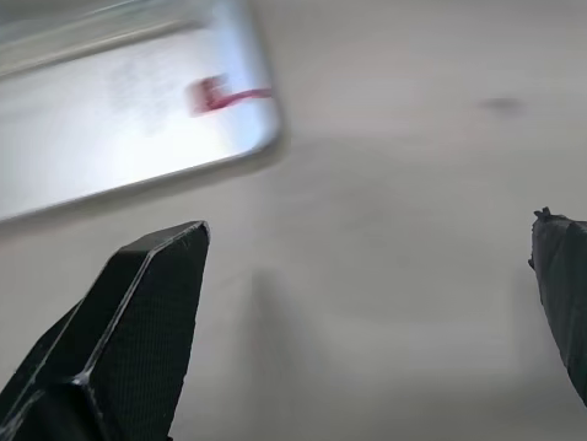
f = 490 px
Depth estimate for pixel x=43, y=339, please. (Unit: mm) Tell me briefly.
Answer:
Pixel x=43, y=339 appears at a camera distance of 64 millimetres.
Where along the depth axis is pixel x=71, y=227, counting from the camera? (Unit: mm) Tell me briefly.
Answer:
Pixel x=71, y=227 sits 130 millimetres from the camera.
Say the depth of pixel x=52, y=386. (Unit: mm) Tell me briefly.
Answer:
In camera coordinates, pixel x=52, y=386 has a depth of 58 millimetres.
